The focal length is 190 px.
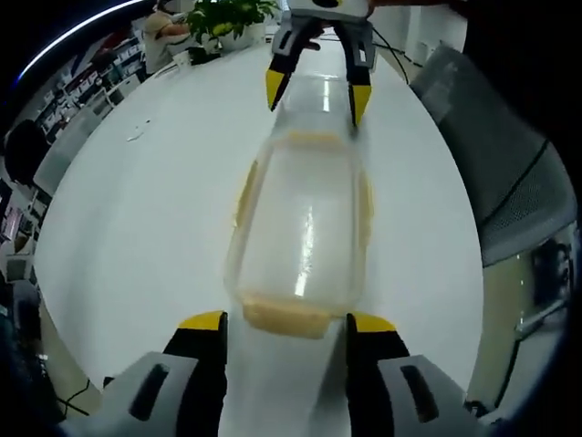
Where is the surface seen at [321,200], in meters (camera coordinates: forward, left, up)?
(0.179, -0.028, 0.017)

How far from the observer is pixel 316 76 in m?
0.322

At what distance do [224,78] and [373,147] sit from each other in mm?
388

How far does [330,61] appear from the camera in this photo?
1.245 ft

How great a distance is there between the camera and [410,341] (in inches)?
4.49

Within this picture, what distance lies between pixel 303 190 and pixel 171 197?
0.501 feet

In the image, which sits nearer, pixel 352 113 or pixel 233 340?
pixel 233 340

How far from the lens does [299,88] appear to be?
0.293 meters

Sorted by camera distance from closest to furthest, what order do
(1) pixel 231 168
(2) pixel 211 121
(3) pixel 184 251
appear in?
1. (3) pixel 184 251
2. (1) pixel 231 168
3. (2) pixel 211 121

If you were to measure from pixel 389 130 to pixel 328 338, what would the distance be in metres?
0.262

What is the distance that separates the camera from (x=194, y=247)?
165mm

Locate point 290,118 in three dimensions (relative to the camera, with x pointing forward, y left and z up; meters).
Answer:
(0.244, 0.000, 0.140)

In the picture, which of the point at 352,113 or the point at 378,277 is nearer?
the point at 378,277

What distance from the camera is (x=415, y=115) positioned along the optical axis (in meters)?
0.253

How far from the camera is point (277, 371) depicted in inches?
4.46

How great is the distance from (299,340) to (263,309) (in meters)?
0.038

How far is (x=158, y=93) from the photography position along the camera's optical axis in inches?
16.14

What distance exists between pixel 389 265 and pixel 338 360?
0.290ft

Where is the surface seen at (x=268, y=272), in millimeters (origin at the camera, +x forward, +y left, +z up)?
(151, 18, -43)

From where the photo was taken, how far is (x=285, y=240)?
16.3 centimetres

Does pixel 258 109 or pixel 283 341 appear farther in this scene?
pixel 258 109

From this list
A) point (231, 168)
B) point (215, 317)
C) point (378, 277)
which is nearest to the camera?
point (215, 317)

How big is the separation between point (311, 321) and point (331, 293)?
0.089 feet
